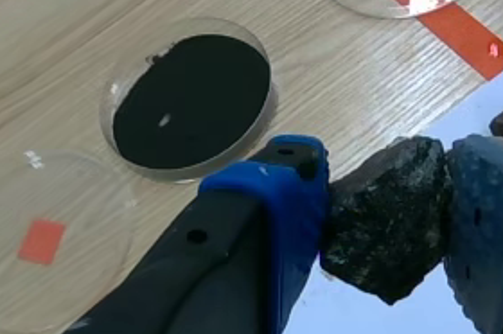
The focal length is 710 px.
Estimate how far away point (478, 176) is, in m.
0.119
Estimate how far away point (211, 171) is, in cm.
32.6
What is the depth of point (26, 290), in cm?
31.5
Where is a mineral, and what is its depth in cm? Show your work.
Location: (385, 221)
Edge pixels: (330, 210), (447, 225)
Size in pixels = sqrt((447 - 330)**2 + (225 - 210)**2) = 118 px
Physical size ~ 2.2 cm
Depth = focal length * physical size / size in pixels = 710 * 2.2 / 118 = 13.2 cm
